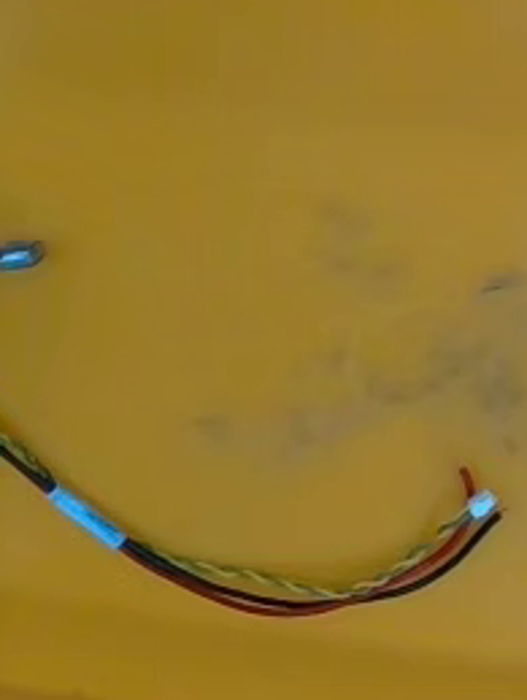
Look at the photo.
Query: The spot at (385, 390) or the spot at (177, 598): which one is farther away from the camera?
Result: The spot at (177, 598)
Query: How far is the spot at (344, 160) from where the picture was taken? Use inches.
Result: About 8.3 inches
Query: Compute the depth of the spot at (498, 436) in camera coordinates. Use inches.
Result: About 9.7 inches
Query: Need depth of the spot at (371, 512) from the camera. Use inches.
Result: About 10.3 inches
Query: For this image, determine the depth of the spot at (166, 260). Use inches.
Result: About 8.9 inches
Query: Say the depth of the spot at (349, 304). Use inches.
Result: About 9.0 inches
